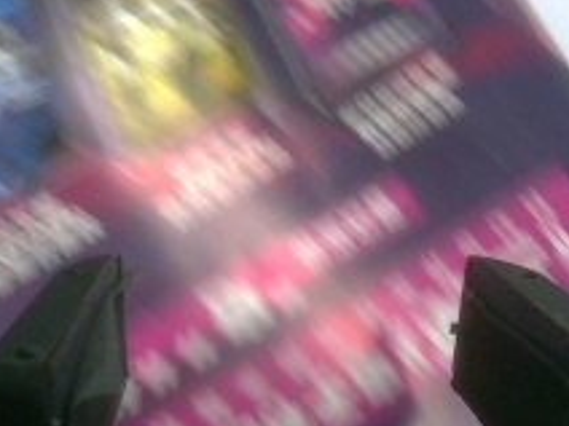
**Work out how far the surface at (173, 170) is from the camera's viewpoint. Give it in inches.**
5.3

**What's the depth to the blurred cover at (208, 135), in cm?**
13.8

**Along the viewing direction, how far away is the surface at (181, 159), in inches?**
5.3

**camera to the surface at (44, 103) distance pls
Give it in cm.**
13.5

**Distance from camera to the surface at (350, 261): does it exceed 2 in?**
Yes

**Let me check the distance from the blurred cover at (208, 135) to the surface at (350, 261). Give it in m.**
0.044

